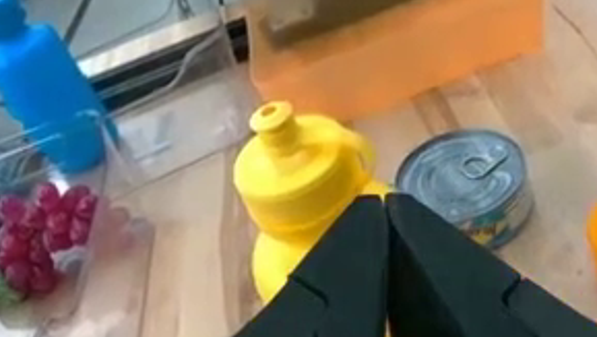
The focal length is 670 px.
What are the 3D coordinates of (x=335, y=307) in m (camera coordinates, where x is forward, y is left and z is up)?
(0.069, -0.004, -0.014)

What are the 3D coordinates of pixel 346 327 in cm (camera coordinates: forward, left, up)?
(6.5, -0.5, -1.5)

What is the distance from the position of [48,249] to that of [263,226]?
13.29 inches

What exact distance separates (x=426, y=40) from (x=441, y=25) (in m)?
0.02

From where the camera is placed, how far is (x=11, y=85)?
0.61 m

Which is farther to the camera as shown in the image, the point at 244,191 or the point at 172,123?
the point at 172,123

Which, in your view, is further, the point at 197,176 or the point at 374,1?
the point at 374,1

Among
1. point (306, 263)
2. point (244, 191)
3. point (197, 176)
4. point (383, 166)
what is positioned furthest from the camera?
point (197, 176)

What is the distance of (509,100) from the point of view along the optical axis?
519 millimetres

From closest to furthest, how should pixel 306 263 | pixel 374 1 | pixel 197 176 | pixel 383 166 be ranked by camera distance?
pixel 306 263
pixel 383 166
pixel 197 176
pixel 374 1

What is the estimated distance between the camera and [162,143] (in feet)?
2.19

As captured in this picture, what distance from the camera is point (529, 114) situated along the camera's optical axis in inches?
19.56

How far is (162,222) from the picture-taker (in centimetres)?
56.9

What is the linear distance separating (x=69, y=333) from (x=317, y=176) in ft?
1.10

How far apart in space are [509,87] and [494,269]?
0.48 m

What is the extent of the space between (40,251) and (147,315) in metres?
0.12

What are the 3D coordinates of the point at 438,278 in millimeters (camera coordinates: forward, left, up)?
(77, -16, -12)

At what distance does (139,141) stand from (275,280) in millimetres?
449

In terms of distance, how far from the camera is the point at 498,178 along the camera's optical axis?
41.2cm

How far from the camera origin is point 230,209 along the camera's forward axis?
54.8 centimetres

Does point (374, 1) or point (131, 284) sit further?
point (374, 1)

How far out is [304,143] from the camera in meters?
0.25

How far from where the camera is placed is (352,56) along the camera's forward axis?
543 millimetres
